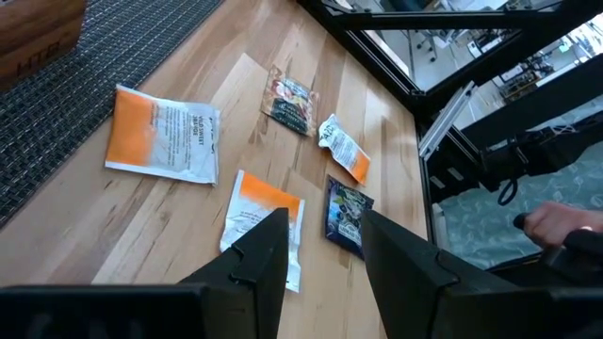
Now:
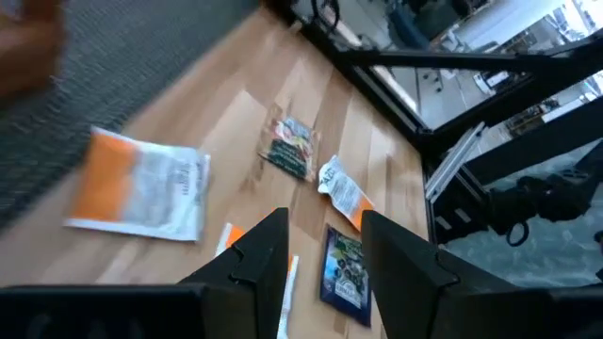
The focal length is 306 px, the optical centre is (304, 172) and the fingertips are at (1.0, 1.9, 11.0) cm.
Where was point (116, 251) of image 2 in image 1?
[147, 190]
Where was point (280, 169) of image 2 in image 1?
[283, 125]
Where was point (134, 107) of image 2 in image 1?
[147, 67]
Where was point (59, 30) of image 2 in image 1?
out of view
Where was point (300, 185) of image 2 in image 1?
[302, 140]
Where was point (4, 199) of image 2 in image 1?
[51, 143]
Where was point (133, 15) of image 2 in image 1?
out of view
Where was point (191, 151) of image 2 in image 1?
[203, 106]
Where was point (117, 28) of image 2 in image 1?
out of view
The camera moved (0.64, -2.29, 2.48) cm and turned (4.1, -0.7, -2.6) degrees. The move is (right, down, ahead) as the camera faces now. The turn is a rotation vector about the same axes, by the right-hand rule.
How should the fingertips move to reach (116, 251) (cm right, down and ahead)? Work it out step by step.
In image 1: (147, 190)
Lens distortion: small
With the camera's turn undone = (147, 190) rotated by (-4.1, 0.7, 2.6) degrees = (150, 205)
Disparity in y = 205 - 251 = -46 px
Pixels from centre = 205 - 172 = 33 px
Depth = (focal length · move down - pixels from centre · move ahead) / disparity = (306 · (-2.29) - 33 · 2.48) / (-46) = (-700.74 - 81.84) / (-46) = -782.58 / (-46) = 17.0 cm
Right of the camera = (x - centre x) · depth / focal length = (116 - 304) · 17.0 / 306 = -10.4 cm
Down from the camera = (y - centre y) · depth / focal length = (251 - 172) · 17.0 / 306 = 4.4 cm
From the fingertips = (right, down, depth) - fingertips = (-10.4, 4.4, 17.0) - (1.0, 1.9, 11.0) = (-11.4, 2.5, 6.0) cm
Between the fingers? no
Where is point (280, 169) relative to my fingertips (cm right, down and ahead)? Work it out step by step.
In image 1: (283, 125)
Lens distortion: small
With the camera's turn undone = (283, 125) rotated by (-4.1, 0.7, 2.6) degrees = (289, 146)
Disparity in y = 146 - 169 = -23 px
Pixels from centre = 146 - 172 = -26 px
Depth = (focal length · move down - pixels from centre · move ahead) / disparity = (306 · (-2.29) - (-26) · 2.48) / (-23) = (-700.74 - (-64.48)) / (-23) = -636.26 / (-23) = 27.7 cm
Right of the camera = (x - centre x) · depth / focal length = (280 - 304) · 27.7 / 306 = -2.2 cm
Down from the camera = (y - centre y) · depth / focal length = (169 - 172) · 27.7 / 306 = -0.3 cm
From the fingertips = (right, down, depth) - fingertips = (-2.2, -0.3, 27.7) - (1.0, 1.9, 11.0) = (-3.2, -2.2, 16.7) cm
Between the fingers? no
